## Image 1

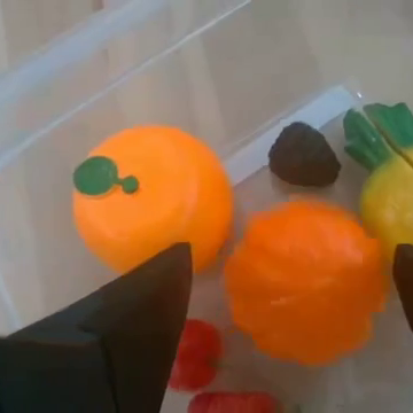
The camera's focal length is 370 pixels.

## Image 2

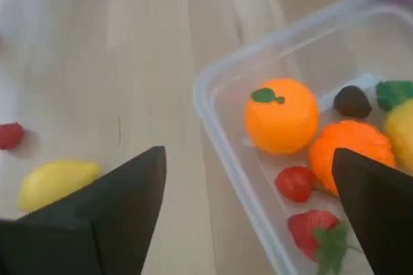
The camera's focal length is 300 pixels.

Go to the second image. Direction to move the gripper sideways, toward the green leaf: right.
